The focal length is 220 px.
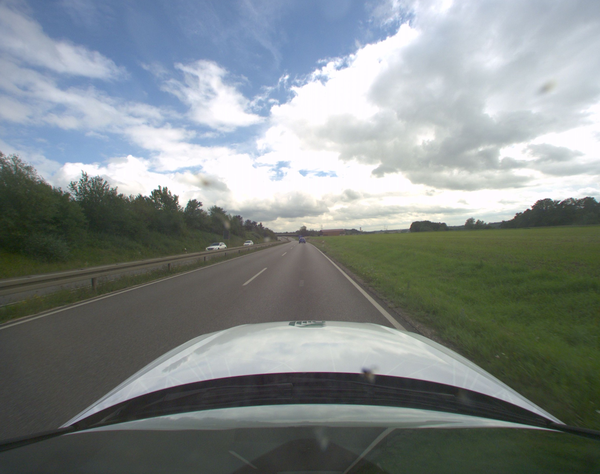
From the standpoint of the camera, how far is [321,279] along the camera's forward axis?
793cm

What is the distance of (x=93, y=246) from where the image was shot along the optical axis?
23.7 metres

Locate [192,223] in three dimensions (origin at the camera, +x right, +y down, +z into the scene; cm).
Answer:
(-2725, -280, 5469)

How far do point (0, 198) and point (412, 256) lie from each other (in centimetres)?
2703

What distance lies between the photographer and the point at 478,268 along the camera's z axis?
8.12 m

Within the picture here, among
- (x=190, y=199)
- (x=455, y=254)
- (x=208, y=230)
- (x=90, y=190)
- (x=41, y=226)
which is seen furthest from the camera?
(x=208, y=230)

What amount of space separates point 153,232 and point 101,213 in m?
11.4

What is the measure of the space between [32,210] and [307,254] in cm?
2116

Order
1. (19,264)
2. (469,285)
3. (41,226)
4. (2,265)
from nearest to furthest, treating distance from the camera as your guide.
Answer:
(469,285)
(2,265)
(19,264)
(41,226)

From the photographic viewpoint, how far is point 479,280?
23.5 ft

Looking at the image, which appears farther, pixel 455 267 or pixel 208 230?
pixel 208 230

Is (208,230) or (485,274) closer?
(485,274)

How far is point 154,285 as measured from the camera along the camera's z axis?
7899 millimetres

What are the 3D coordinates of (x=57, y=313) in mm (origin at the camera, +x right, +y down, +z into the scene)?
(-5402, 1680, 4909)

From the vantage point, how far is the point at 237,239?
7657 cm

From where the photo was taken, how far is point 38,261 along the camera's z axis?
675 inches

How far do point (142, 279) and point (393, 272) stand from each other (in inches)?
399

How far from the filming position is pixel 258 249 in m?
29.8

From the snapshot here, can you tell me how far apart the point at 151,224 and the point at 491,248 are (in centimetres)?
4379

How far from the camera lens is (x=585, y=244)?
13901mm

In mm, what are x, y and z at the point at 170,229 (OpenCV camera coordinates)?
(-23643, -1008, 39532)

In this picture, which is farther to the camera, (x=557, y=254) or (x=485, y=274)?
(x=557, y=254)

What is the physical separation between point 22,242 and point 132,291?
21.4m
